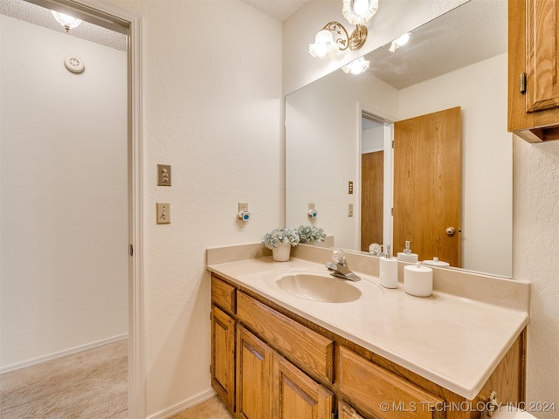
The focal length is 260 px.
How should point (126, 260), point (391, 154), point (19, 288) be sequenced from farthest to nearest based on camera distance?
point (126, 260), point (19, 288), point (391, 154)

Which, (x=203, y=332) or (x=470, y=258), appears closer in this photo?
(x=470, y=258)

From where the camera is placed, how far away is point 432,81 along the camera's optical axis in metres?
1.10

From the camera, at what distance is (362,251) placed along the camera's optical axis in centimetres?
139

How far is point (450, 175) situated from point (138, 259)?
4.87 feet

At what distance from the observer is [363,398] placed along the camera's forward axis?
0.68 meters

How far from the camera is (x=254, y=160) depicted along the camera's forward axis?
1.71 meters

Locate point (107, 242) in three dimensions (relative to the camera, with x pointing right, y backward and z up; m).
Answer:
(-1.43, -2.13, -0.27)

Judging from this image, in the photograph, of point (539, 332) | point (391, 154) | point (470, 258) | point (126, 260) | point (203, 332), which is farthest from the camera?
point (126, 260)

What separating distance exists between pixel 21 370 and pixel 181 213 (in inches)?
66.1

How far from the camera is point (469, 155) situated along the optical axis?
1.00 metres

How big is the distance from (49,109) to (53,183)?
1.79 ft

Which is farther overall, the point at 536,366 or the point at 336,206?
the point at 336,206

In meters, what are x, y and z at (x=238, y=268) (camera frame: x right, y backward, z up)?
(-0.23, -1.44, -0.33)

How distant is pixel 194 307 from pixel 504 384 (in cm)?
136

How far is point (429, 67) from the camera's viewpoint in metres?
1.12

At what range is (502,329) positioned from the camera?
0.73m

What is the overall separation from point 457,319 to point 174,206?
133 centimetres

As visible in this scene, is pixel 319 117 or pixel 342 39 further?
pixel 319 117

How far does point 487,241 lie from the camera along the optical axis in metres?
0.96

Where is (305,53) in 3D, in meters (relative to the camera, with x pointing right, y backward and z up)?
(0.17, -1.69, 1.03)

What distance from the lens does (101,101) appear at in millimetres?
2094

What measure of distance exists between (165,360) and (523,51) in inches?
74.3
